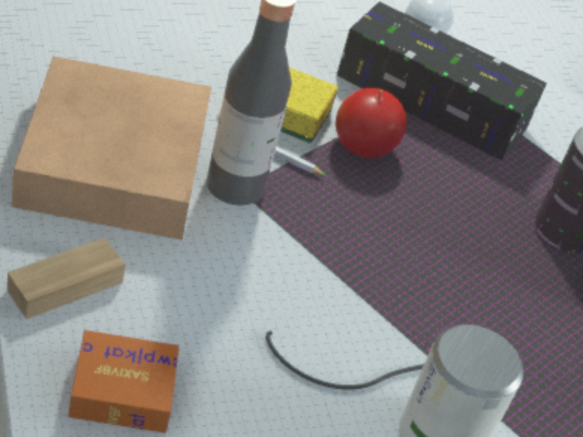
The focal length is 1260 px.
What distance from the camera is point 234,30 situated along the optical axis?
4.752 feet

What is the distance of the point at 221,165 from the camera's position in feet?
4.00

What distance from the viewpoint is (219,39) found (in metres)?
1.43

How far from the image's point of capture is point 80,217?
1.19m

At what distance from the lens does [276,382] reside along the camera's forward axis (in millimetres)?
1099

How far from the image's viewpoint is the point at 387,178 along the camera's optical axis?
131.6 cm

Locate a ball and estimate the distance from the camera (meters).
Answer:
[432,11], 1.462 meters

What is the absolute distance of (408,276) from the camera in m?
1.22

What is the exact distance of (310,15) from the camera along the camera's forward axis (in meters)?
1.50

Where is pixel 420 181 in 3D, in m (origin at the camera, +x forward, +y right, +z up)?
(1.323, 0.133, 0.038)
